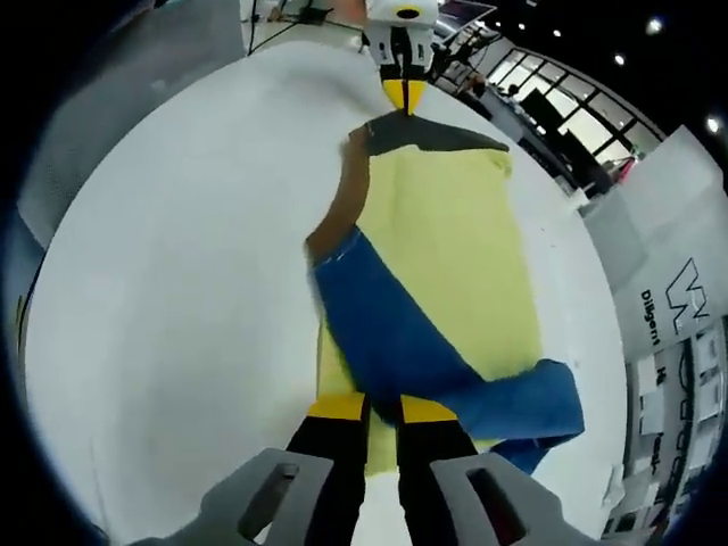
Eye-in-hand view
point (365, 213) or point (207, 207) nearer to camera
point (207, 207)
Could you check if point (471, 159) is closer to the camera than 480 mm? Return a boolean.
true
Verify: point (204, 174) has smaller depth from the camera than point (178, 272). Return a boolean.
false
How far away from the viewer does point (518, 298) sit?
207 mm
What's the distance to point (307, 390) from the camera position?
109 mm
